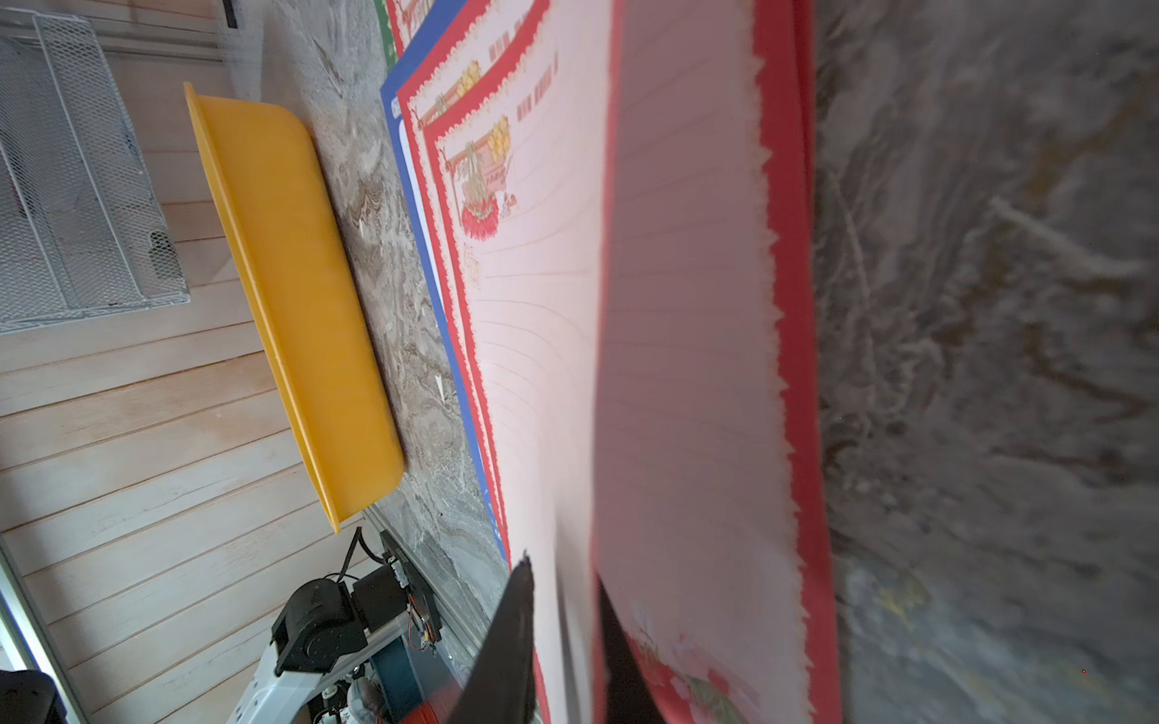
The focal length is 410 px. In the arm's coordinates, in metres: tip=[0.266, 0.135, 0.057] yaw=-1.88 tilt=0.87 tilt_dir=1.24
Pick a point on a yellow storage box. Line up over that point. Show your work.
Yellow storage box: pixel (255, 144)
Spot straight below the gripper: (681, 488)
Gap right in the picture ≈ -0.342 m
Gap up in the picture ≈ 0.088 m
Picture right, in the arm's axes = (cos(yaw), sin(yaw)) = (cos(-1.88), sin(-1.88)) = (-0.304, -0.953)
Picture up, in the arm's axes = (-sin(yaw), cos(yaw)) = (0.953, -0.304)
Move = gap right · picture right + gap up · picture up = -0.342 · (-0.304, -0.953) + 0.088 · (0.953, -0.304) = (0.188, 0.299) m
New position = tip + move = (0.266, 0.135) + (0.188, 0.299) = (0.454, 0.434) m
Length of the move = √(0.188² + 0.299²) = 0.353 m
Already lined up (within 0.02 m)? 0.353 ≥ 0.02, so no
